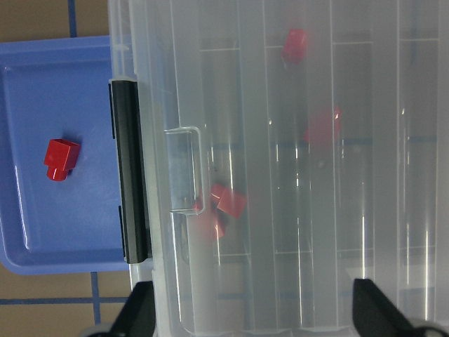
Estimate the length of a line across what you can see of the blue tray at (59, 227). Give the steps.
Actual span ≈ 32.5 cm
Edges: (50, 40), (64, 272)
Apparent span = sqrt((64 - 50)^2 + (272 - 40)^2) = 232 px
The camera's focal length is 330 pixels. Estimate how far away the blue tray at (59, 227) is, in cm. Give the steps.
Distance from the camera = focal length * actual span / apparent span = 330 * 32.5 / 232 = 46.2 cm
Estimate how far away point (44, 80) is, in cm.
46.0
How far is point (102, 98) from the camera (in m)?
0.461
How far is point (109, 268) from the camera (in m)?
0.472
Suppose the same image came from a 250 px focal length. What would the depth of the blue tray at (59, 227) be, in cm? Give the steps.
Distance from the camera = focal length * actual span / apparent span = 250 * 32.5 / 232 = 35.0 cm
